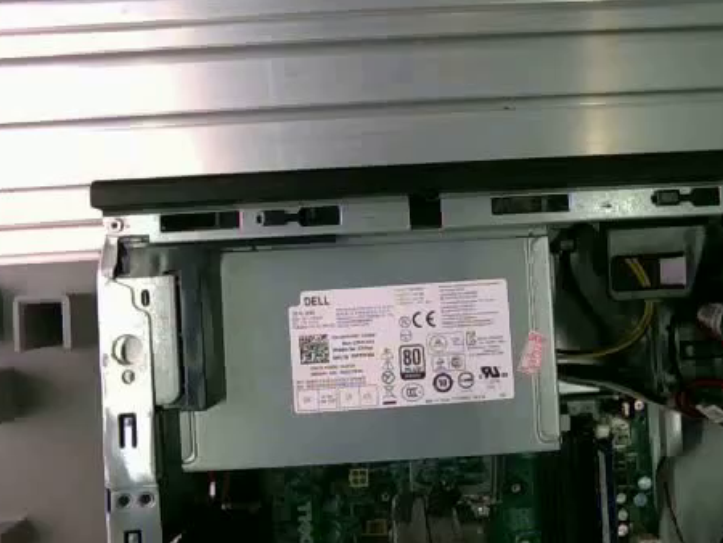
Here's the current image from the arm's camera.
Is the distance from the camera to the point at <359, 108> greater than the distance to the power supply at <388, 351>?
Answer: yes
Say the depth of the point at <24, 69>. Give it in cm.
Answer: 39 centimeters
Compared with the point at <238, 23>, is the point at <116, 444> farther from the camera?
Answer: no
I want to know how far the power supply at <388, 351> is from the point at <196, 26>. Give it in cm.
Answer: 27 centimeters
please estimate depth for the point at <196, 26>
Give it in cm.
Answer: 39 centimeters
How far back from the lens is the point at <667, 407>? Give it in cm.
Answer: 35 centimeters
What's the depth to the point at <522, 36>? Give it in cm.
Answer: 39 centimeters
